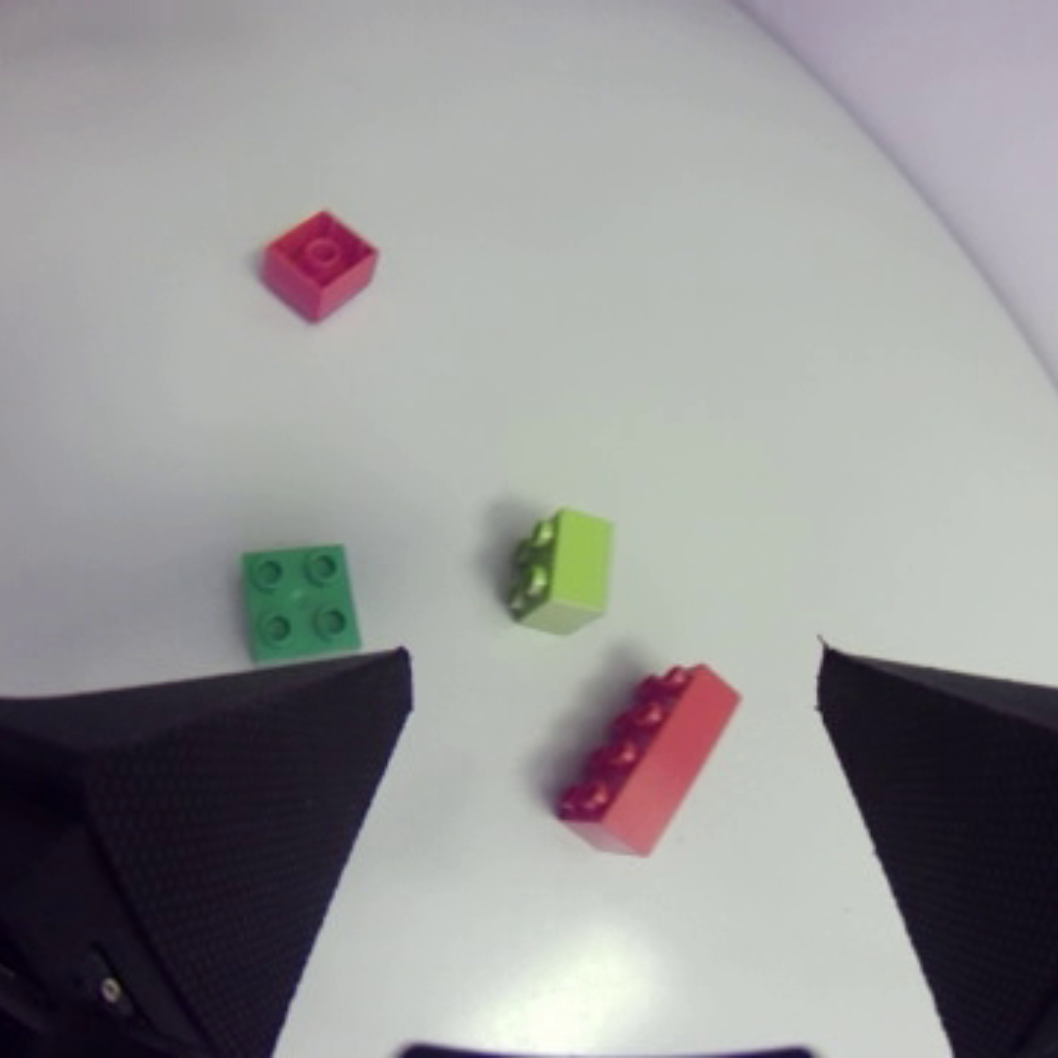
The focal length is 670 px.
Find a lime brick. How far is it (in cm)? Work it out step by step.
Position in the image: (553, 601)
Edge pixels: (514, 567), (608, 575)
Apparent size = sqrt((608 - 514)^2 + (575 - 567)^2) = 94 px
Real size ≈ 2.9 cm
Depth = focal length * real size / apparent size = 670 * 2.9 / 94 = 20.7 cm
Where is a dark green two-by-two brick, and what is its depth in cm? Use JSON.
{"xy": [301, 603], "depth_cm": 16.6}
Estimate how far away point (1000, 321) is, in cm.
55.4
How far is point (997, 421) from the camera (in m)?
0.456
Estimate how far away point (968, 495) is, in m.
0.388
